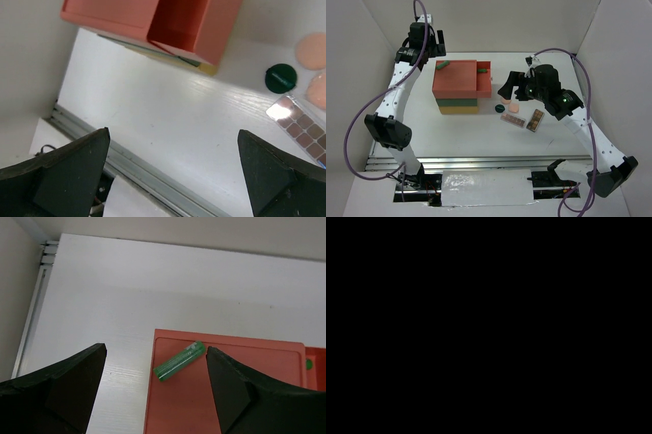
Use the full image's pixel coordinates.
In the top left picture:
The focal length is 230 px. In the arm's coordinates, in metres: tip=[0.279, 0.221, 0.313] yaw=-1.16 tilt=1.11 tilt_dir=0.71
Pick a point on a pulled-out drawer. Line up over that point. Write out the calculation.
Pulled-out drawer: at (187, 8)
Where the gripper would land: (266, 138)
Gap right in the image ≈ -0.067 m
Gap up in the image ≈ 0.185 m
Image right, in the arm's axes = (cos(yaw), sin(yaw)) = (cos(-1.16), sin(-1.16)) = (0.399, -0.917)
Image up, in the arm's axes = (-sin(yaw), cos(yaw)) = (0.917, 0.399)
Move = gap right × image right + gap up × image up = -0.067 × (0.399, -0.917) + 0.185 × (0.917, 0.399) = (0.143, 0.135) m
Target = tip + move = (0.279, 0.221) + (0.143, 0.135) = (0.422, 0.356) m
Distance to move = √(0.143² + 0.135²) = 0.197 m
Lined up to begin with (within 0.02 m)? 0.197 ≥ 0.02, so no
